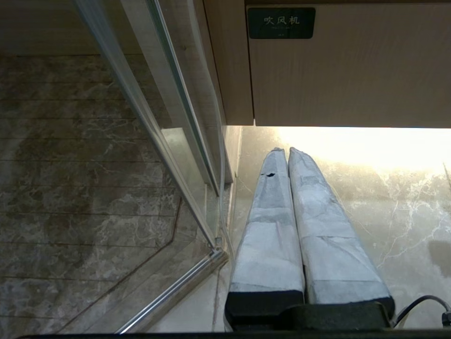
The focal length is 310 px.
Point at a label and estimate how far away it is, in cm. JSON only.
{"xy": [281, 22], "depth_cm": 43.0}
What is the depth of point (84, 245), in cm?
66.5
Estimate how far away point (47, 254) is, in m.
0.656
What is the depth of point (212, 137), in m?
0.573
